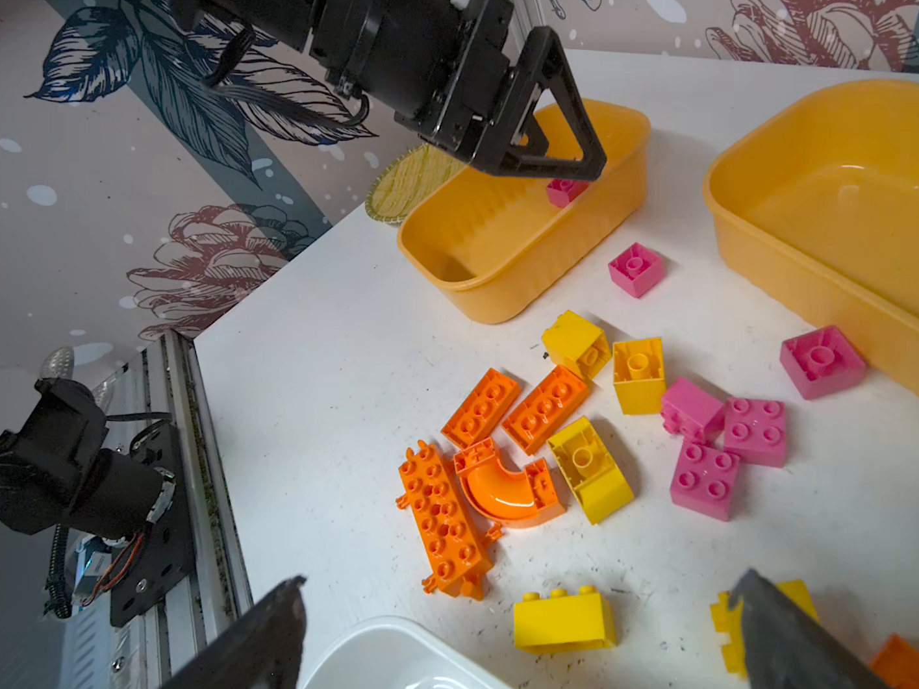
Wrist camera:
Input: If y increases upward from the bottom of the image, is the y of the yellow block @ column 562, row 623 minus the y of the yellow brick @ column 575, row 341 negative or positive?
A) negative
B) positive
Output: A
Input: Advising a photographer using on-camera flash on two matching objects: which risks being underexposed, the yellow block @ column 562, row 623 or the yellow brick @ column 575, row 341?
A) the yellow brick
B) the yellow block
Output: A
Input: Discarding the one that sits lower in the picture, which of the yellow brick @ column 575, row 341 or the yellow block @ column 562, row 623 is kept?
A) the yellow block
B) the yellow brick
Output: B
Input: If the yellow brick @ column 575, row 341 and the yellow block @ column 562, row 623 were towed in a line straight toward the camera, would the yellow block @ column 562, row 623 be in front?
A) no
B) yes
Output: B
